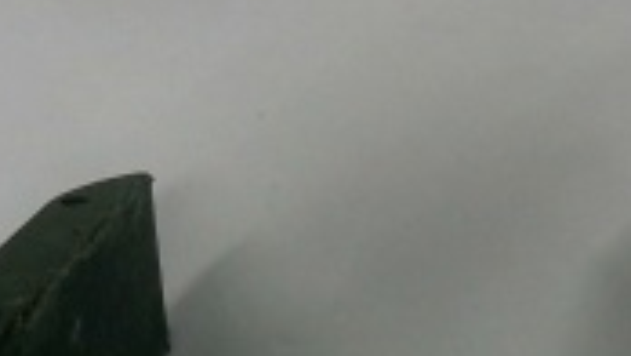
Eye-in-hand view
Question: In three-dimensional space, how far apart are the spot at pixel <375, 306> and the spot at pixel <41, 270> in inches? No need to be exact. Just the number.
Answer: 2

Question: Quick one: depth of the spot at pixel <9, 197> in inches? No need to be exact. Just the number.
Answer: 5

Question: Tell me how far into the scene the spot at pixel <85, 27> sits, measured from the camera. Report lengths in inches. No need to be exact. Just the number.
Answer: 5

Question: distance from camera to the spot at pixel <313, 96> in inches? No need to be exact. Just the number.
Answer: 5

Question: The spot at pixel <41, 270> — depth in inches? No need to be exact. Just the number.
Answer: 3

